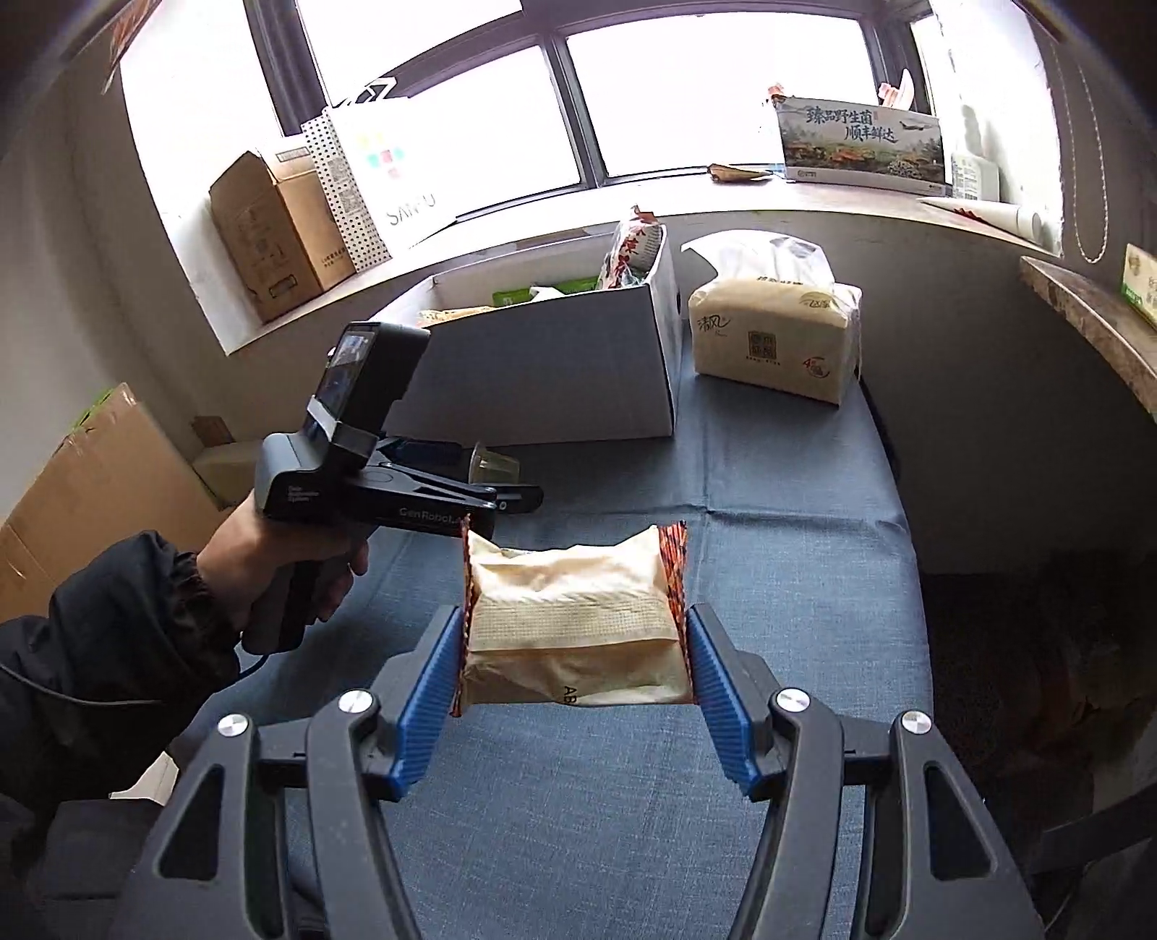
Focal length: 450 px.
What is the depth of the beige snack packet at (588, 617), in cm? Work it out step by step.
True size ≈ 5.9 cm
Edges: (465, 623), (683, 613)
Size in the image = √((683 − 465)² + (623 − 613)²) = 218 px
Distance = focal length × true size ÷ size in the image = 450 × 5.9 ÷ 218 = 12.2 cm
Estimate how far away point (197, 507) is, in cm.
72.8
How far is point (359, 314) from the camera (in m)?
0.59
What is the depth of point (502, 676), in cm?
11.0
